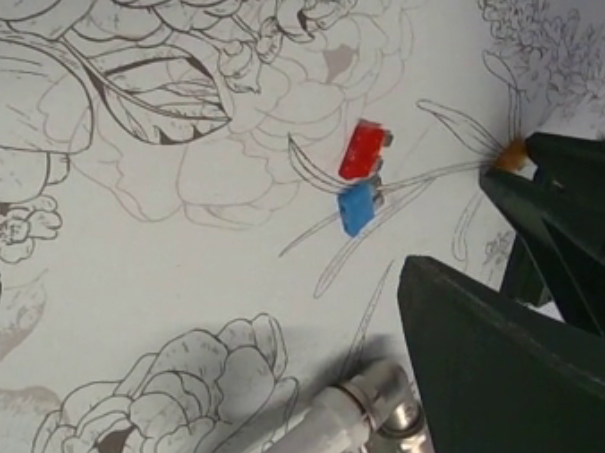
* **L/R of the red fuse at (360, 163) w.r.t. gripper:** right
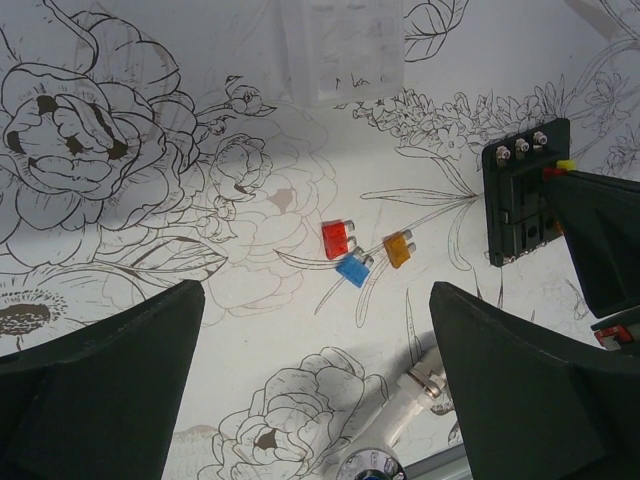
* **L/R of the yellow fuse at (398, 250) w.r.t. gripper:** right
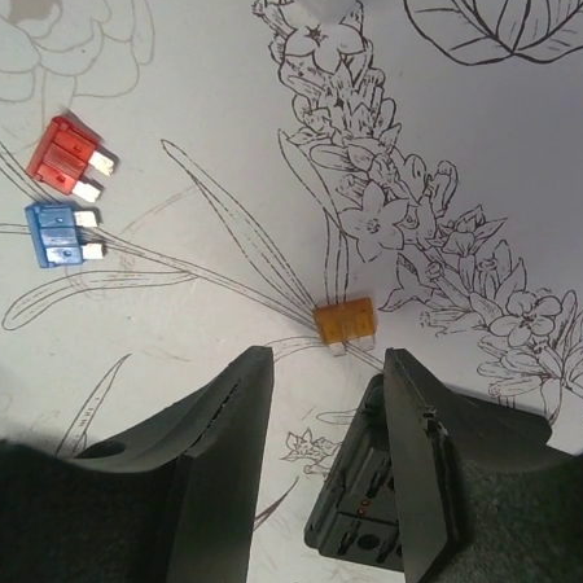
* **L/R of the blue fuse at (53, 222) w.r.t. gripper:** left
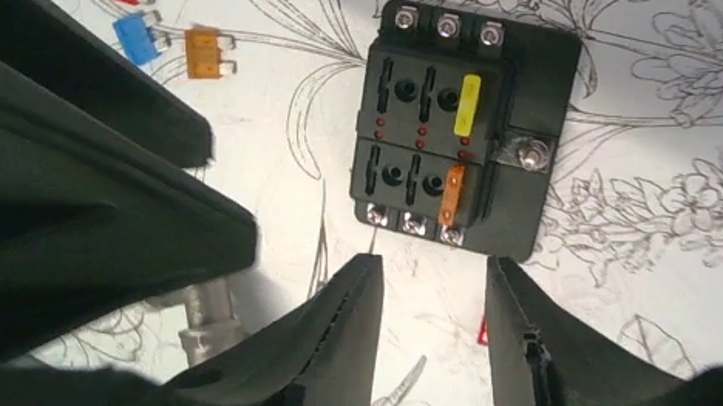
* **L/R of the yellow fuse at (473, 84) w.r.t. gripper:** right
